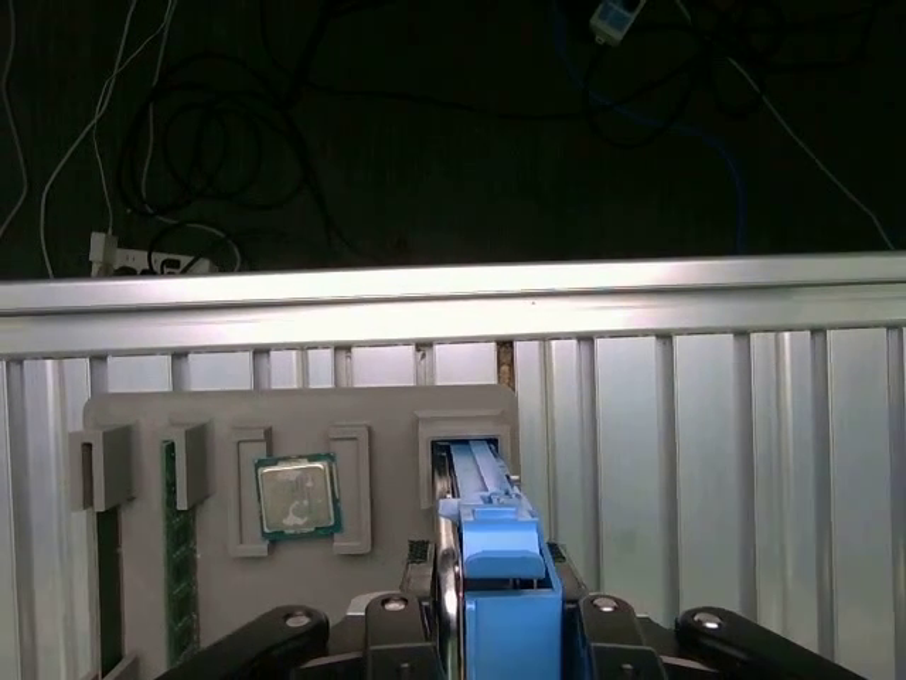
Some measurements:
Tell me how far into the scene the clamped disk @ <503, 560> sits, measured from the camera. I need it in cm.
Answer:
Roughly 11.8 centimetres from the viewpoint.
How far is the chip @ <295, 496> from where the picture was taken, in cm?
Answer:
I'd say 25.3 centimetres.
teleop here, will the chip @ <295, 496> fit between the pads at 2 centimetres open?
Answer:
no
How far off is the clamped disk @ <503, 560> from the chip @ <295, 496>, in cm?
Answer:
Just about 16.0 centimetres.
